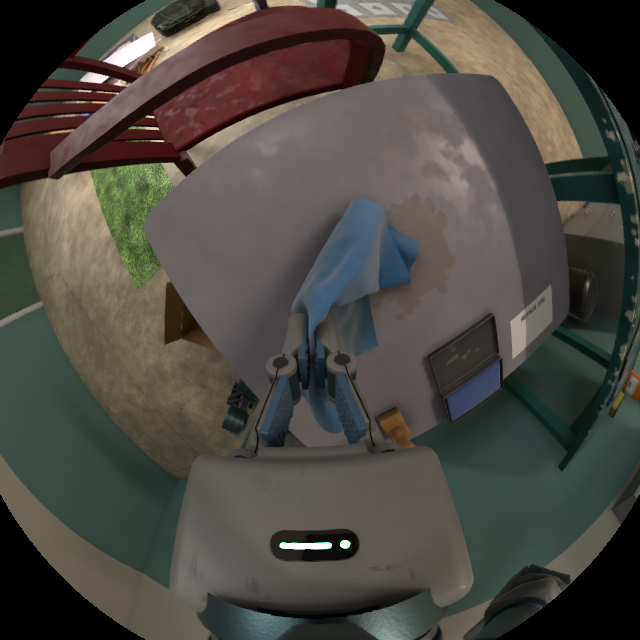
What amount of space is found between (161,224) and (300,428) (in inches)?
12.00

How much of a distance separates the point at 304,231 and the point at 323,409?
153 mm

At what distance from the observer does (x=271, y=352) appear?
232 millimetres

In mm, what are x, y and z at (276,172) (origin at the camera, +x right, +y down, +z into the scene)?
(-41, -138, 171)

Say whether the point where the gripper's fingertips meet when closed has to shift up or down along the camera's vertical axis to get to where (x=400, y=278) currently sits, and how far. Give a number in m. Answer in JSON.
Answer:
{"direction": "up", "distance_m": 0.051}

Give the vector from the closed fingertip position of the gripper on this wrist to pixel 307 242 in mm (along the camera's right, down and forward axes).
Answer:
(-7, -85, 60)

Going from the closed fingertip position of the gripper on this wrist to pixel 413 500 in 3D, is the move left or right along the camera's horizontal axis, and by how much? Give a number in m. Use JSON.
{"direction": "right", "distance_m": 0.027}

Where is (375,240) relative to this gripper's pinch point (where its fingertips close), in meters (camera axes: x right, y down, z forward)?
(0.045, -0.070, 0.012)

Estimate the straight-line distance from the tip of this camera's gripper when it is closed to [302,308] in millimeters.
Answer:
24

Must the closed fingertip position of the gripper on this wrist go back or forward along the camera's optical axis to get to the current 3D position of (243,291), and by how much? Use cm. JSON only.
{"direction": "forward", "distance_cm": 7.3}

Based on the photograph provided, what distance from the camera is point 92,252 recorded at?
66.7 centimetres

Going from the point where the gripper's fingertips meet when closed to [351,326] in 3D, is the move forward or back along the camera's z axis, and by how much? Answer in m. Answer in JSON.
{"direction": "forward", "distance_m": 0.070}

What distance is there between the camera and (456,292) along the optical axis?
8.51 inches

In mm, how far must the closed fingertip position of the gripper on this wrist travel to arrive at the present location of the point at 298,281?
89

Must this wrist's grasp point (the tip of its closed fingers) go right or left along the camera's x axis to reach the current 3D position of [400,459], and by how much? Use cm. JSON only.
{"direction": "right", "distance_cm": 2.6}

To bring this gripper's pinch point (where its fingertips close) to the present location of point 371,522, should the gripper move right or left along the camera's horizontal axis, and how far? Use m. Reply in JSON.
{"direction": "right", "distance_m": 0.016}

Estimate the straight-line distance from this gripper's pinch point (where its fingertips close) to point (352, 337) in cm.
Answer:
8.4

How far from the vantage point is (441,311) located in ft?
0.733

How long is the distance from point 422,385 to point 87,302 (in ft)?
5.152

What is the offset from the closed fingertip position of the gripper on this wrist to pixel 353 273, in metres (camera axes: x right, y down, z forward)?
(0.025, -0.040, -0.009)
